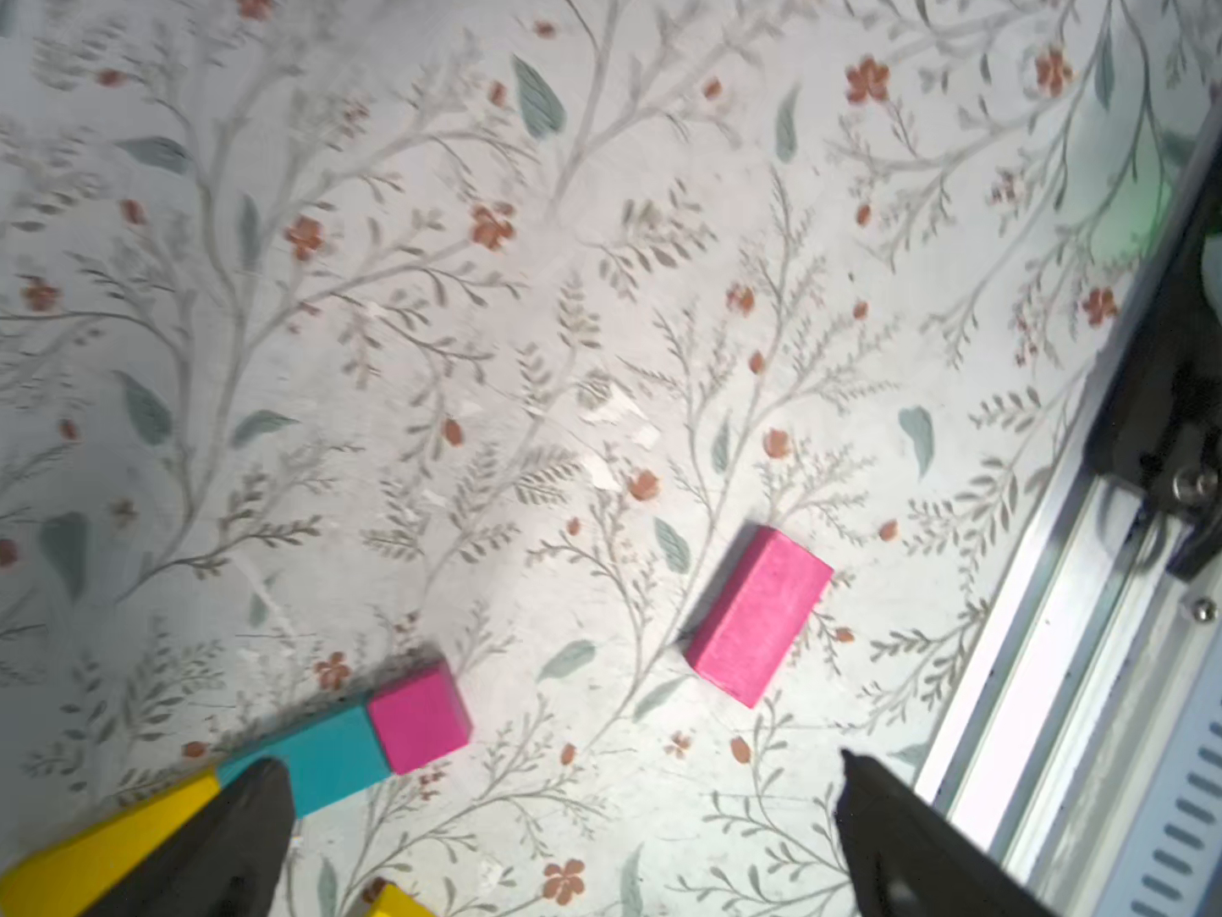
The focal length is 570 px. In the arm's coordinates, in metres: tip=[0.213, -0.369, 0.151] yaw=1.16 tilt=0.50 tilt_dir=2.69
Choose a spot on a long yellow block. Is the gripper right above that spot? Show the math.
Long yellow block: pixel (99, 860)
Where the gripper would land: (553, 604)
Error right in the image: about -0.175 m
Error up in the image: about -0.088 m
Image right, in the arm's axes = (cos(yaw), sin(yaw)) = (cos(1.16), sin(1.16)) = (0.399, 0.917)
Image up, in the arm's axes = (-sin(yaw), cos(yaw)) = (-0.917, 0.399)
Move = error right * image right + error up * image up = -0.175 * (0.399, 0.917) + (-0.088) * (-0.917, 0.399) = (0.011, -0.196) m
New position = tip + move = (0.213, -0.369) + (0.011, -0.196) = (0.224, -0.565) m
Length of the move = sqrt(0.011^2 + (-0.196)^2) = 0.196 m
Lined up (within 0.02 m)? 0.196 >= 0.02, so no
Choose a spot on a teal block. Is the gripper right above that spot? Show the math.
Teal block: pixel (336, 757)
Where the gripper would land: (553, 604)
Error right in the image: about -0.083 m
Error up in the image: about -0.050 m
Image right, in the arm's axes = (cos(yaw), sin(yaw)) = (cos(1.16), sin(1.16)) = (0.399, 0.917)
Image up, in the arm's axes = (-sin(yaw), cos(yaw)) = (-0.917, 0.399)
Move = error right * image right + error up * image up = -0.083 * (0.399, 0.917) + (-0.050) * (-0.917, 0.399) = (0.013, -0.096) m
New position = tip + move = (0.213, -0.369) + (0.013, -0.096) = (0.226, -0.465) m
Length of the move = sqrt(0.013^2 + (-0.096)^2) = 0.097 m
Lined up (within 0.02 m)? 0.097 >= 0.02, so no
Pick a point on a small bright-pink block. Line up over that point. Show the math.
Small bright-pink block: pixel (421, 715)
Where the gripper would land: (553, 604)
Error right in the image: about -0.051 m
Error up in the image: about -0.036 m
Image right, in the arm's axes = (cos(yaw), sin(yaw)) = (cos(1.16), sin(1.16)) = (0.399, 0.917)
Image up, in the arm's axes = (-sin(yaw), cos(yaw)) = (-0.917, 0.399)
Move = error right * image right + error up * image up = -0.051 * (0.399, 0.917) + (-0.036) * (-0.917, 0.399) = (0.013, -0.061) m
New position = tip + move = (0.213, -0.369) + (0.013, -0.061) = (0.226, -0.430) m
Length of the move = sqrt(0.013^2 + (-0.061)^2) = 0.062 m
Lined up already (within 0.02 m)? 0.062 >= 0.02, so no
